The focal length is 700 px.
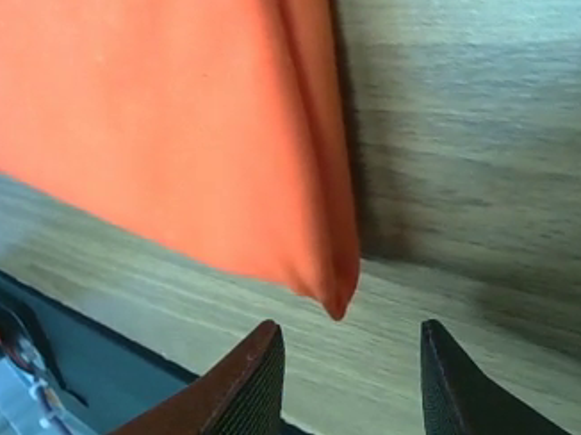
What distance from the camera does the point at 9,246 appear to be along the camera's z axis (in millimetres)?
407

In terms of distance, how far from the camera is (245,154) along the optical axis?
146mm

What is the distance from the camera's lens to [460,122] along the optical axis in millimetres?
123

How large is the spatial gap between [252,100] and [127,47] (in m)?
0.040

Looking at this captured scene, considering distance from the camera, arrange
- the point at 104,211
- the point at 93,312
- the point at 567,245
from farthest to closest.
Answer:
the point at 93,312
the point at 104,211
the point at 567,245

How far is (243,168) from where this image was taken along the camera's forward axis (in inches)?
5.88

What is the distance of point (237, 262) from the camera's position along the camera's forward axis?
17.0 cm

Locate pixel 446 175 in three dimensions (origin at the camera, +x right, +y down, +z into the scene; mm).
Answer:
(30, -8, 133)

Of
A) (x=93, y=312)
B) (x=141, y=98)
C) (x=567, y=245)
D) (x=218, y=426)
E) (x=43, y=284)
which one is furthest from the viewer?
(x=43, y=284)

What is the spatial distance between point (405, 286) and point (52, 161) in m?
0.119

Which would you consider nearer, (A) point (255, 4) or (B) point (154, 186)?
(A) point (255, 4)

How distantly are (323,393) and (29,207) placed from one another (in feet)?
0.604

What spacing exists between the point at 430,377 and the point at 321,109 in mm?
53

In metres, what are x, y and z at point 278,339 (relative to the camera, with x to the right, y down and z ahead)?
(-0.002, 0.024, 0.138)

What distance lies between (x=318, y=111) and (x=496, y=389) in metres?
0.061

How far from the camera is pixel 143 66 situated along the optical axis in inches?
6.26

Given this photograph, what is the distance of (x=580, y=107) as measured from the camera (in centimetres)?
10.4

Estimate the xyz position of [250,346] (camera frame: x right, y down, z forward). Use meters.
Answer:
(-0.007, 0.023, 0.128)

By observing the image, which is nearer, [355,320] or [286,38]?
[286,38]

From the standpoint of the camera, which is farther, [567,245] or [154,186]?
[154,186]

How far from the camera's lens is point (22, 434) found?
0.799m

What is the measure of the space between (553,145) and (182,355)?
21.9cm

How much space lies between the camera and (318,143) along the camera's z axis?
0.440 ft
